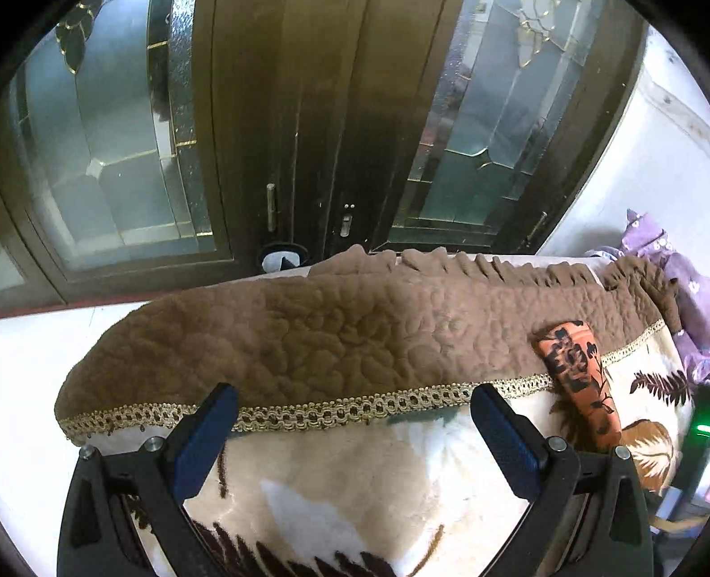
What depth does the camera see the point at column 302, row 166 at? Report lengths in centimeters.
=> roughly 47.0 centimeters
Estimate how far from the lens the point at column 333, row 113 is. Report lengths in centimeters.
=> roughly 39.7 centimeters
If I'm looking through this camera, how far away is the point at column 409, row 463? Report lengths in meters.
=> roughly 0.130 meters
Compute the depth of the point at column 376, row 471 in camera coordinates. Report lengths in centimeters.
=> roughly 12.5 centimeters
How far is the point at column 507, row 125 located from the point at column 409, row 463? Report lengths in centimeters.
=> roughly 64.6 centimeters
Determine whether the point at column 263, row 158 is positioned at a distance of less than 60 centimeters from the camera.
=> yep
